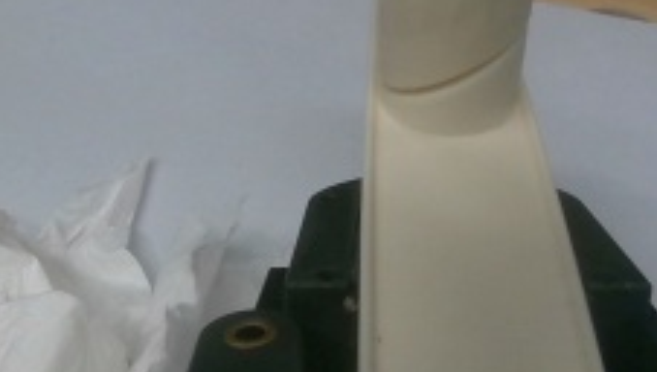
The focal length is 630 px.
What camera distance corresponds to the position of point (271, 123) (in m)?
0.276

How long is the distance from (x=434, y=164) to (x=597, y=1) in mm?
304

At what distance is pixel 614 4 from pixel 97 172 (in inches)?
11.11

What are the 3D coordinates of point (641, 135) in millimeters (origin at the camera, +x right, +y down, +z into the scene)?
(126, -21, 246)

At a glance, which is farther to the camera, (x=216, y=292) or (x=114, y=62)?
(x=114, y=62)

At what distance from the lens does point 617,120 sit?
0.832 ft

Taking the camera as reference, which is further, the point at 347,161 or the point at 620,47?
the point at 620,47

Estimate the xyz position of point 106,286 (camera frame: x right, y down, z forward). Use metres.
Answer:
(-0.077, 0.035, 0.225)

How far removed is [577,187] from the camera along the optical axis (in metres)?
0.232

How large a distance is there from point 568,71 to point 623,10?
0.093 meters

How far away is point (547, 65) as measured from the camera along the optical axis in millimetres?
283

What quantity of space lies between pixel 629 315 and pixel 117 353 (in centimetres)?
13.5

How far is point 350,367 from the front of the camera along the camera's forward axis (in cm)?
8.0

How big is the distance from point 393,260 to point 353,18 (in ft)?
0.855

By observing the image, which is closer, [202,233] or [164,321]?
[164,321]

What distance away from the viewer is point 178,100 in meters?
0.295

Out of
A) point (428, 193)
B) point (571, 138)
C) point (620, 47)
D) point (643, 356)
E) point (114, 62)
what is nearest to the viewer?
point (643, 356)

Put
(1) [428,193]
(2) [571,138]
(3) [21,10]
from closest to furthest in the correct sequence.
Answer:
1. (1) [428,193]
2. (2) [571,138]
3. (3) [21,10]

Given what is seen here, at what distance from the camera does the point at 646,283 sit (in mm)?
78

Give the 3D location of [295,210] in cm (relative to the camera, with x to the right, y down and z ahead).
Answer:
(-1.2, 0.9, 24.1)

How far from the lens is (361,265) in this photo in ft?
0.269

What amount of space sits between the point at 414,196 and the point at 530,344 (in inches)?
1.08

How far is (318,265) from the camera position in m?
0.084
